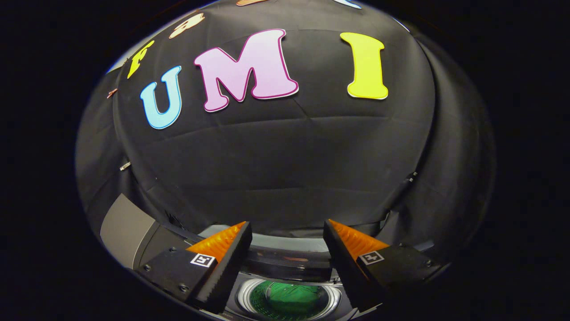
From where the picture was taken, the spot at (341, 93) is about 0.460m away.
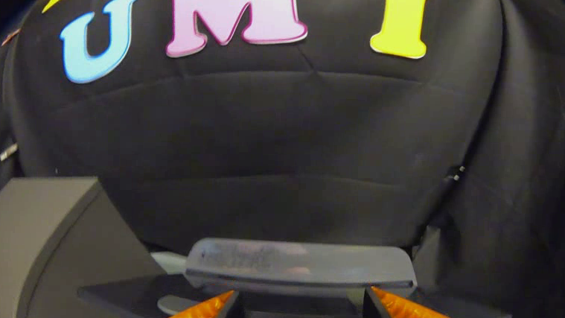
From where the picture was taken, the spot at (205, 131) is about 0.676m away.
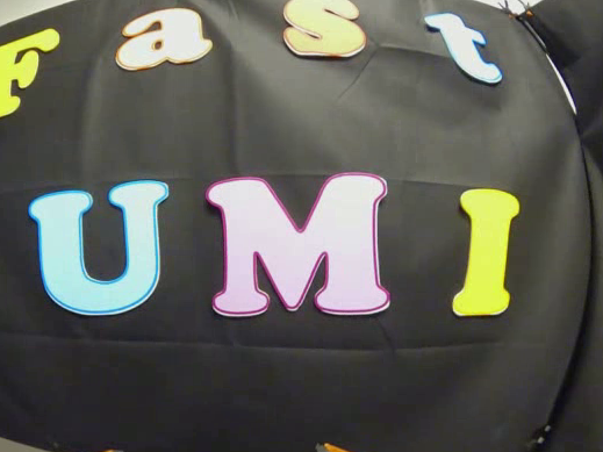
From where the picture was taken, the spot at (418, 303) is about 0.760m away.
